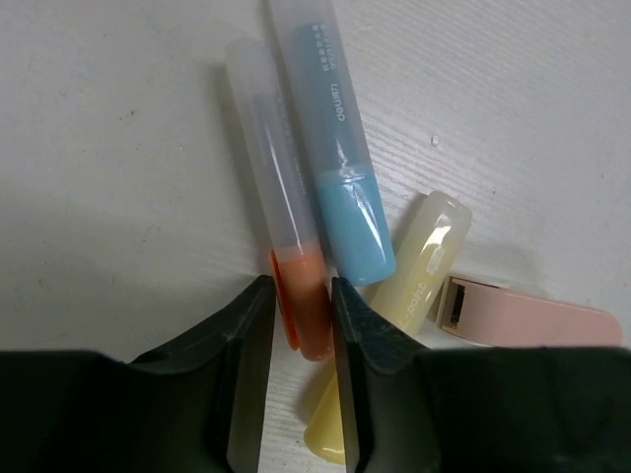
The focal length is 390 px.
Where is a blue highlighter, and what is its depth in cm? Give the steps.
Position in the image: (308, 30)
Edge pixels: (305, 145), (363, 131)
Apparent size = sqrt((363 - 305)**2 + (145 - 131)**2) = 60 px
Actual size ~ 2.4 cm
Distance = focal length * actual size / apparent size = 390 * 2.4 / 60 = 15.6 cm
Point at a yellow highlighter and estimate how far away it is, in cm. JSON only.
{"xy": [404, 298], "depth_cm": 15.5}
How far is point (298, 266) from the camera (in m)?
0.140
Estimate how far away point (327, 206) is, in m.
0.145
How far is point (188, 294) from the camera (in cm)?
14.8
